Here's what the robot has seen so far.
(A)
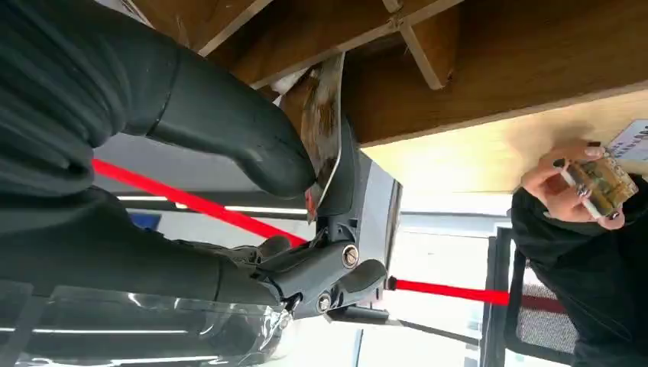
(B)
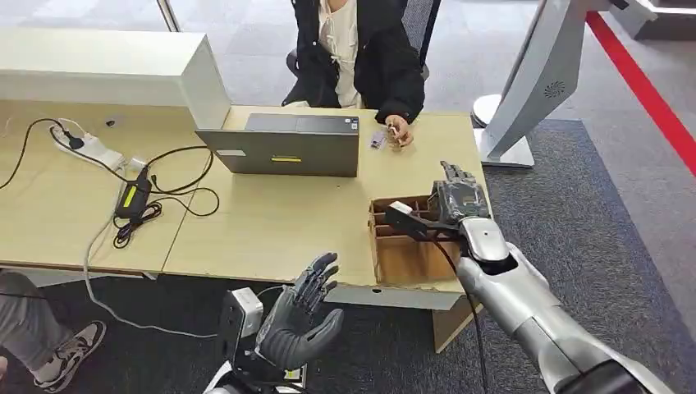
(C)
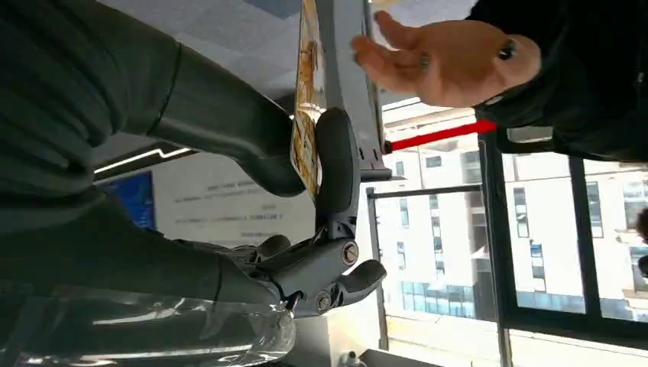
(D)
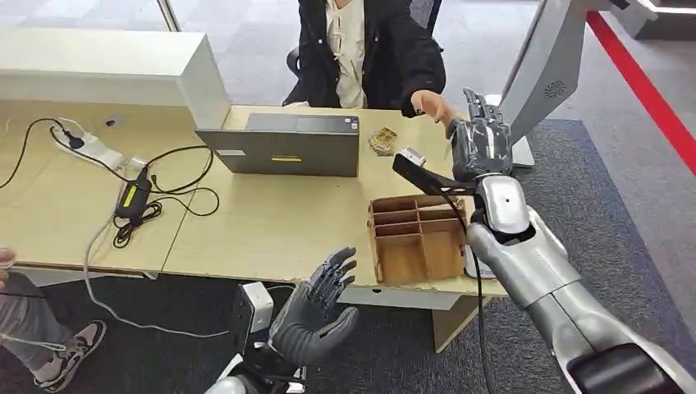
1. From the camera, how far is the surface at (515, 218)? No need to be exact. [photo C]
about 3.2 m
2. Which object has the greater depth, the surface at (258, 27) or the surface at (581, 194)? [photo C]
the surface at (581, 194)
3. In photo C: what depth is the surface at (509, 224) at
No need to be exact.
about 3.2 m
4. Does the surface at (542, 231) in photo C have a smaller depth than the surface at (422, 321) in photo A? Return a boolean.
true
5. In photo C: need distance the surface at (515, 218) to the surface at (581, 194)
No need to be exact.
about 0.6 m
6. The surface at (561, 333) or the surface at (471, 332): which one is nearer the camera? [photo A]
the surface at (561, 333)
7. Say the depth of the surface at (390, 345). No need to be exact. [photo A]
about 3.6 m
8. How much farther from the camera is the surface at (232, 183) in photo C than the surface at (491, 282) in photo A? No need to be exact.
0.9 m
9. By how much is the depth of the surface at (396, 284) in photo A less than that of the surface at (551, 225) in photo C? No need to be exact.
1.4 m
